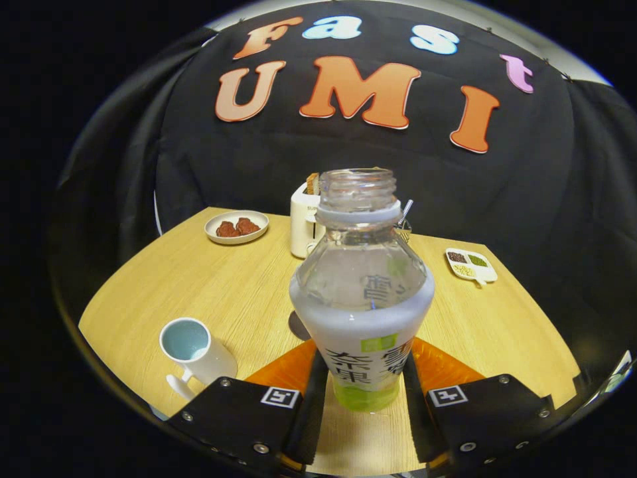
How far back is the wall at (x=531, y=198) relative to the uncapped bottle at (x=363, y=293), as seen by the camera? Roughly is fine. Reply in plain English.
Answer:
The wall at (x=531, y=198) is farther by 45 cm.
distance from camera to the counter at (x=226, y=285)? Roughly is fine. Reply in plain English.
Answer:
The counter at (x=226, y=285) sits about 44 cm away.
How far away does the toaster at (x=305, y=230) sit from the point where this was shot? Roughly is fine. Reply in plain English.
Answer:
The camera is 49 cm from the toaster at (x=305, y=230).
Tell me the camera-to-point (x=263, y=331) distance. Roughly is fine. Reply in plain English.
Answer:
33 cm.
